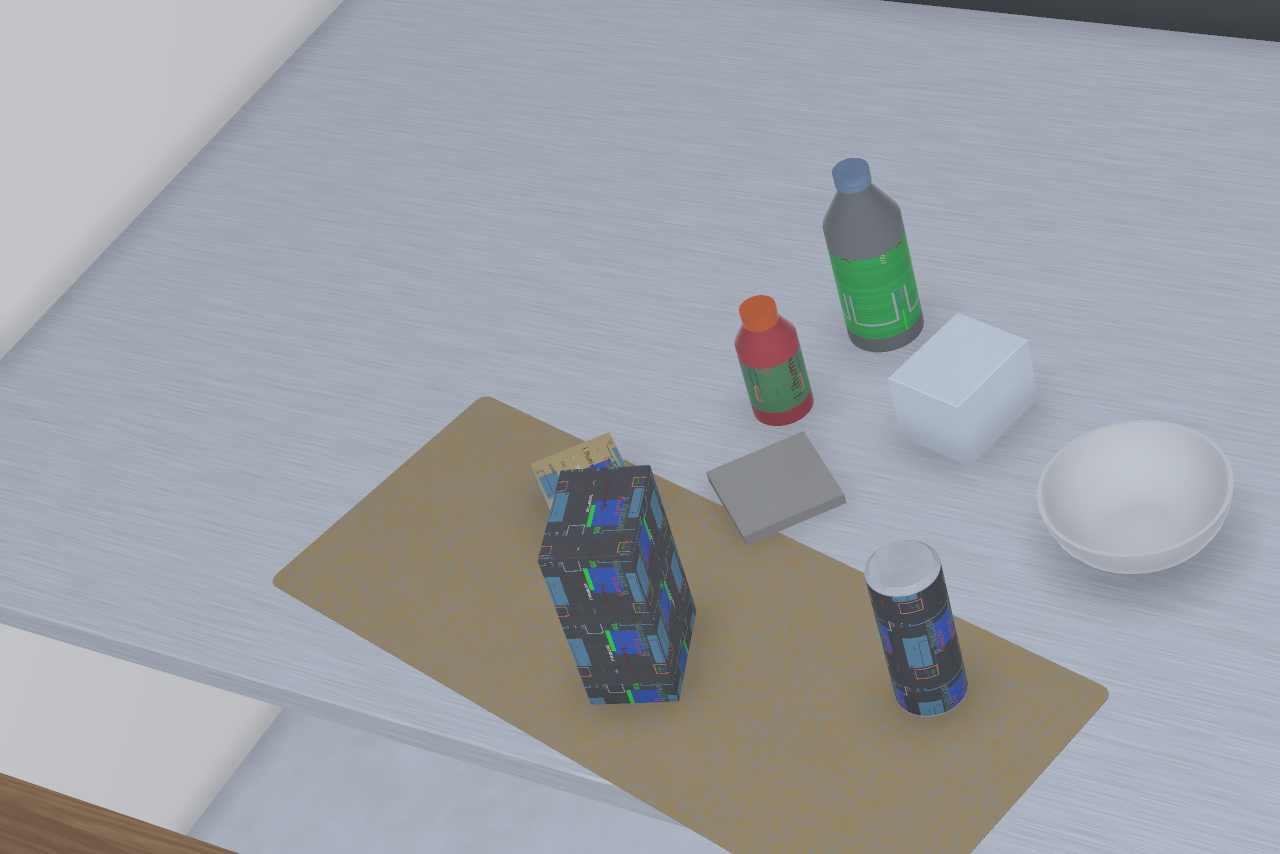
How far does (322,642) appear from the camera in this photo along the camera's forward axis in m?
2.041

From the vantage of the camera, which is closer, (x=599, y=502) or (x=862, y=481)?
(x=599, y=502)

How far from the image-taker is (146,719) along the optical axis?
106.50 inches

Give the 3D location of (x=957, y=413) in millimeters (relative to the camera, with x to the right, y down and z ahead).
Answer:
(244, -10, 1978)

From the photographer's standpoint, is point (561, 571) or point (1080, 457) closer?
point (561, 571)

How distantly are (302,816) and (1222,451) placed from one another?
1255mm

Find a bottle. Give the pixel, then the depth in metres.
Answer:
(772, 364), 2.058 metres

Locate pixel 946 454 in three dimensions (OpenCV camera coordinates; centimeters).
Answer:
(24.2, 2.2, 202.6)

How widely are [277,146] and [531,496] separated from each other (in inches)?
25.58

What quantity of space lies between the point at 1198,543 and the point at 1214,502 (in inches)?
2.65

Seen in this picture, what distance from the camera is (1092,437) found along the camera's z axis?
6.360ft

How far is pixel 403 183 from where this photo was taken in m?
2.488

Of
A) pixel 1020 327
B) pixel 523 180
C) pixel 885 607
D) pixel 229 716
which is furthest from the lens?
pixel 229 716

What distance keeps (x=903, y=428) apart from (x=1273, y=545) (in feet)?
1.035

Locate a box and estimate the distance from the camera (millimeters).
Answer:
(963, 388), 1986 millimeters

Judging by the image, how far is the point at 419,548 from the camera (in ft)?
6.873

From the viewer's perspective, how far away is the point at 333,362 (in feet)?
7.564

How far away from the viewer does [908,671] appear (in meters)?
1.802

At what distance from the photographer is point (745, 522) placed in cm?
201.3
